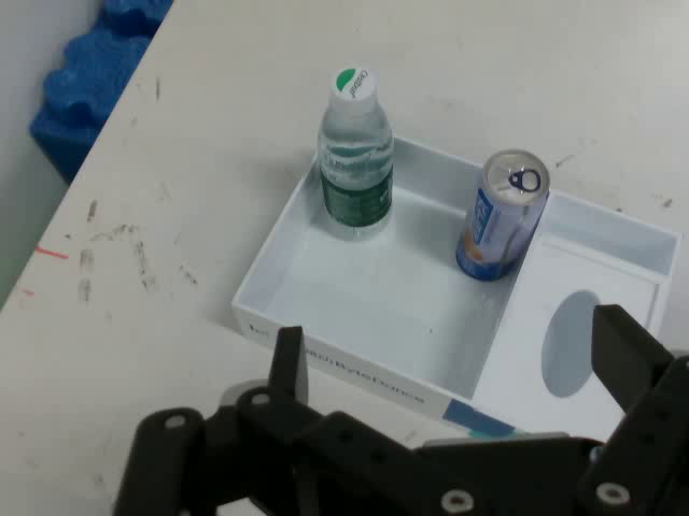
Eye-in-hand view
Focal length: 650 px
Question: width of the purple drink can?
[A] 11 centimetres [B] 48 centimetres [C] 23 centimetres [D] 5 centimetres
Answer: [D]

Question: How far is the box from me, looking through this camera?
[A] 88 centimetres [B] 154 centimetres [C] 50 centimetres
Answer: [C]

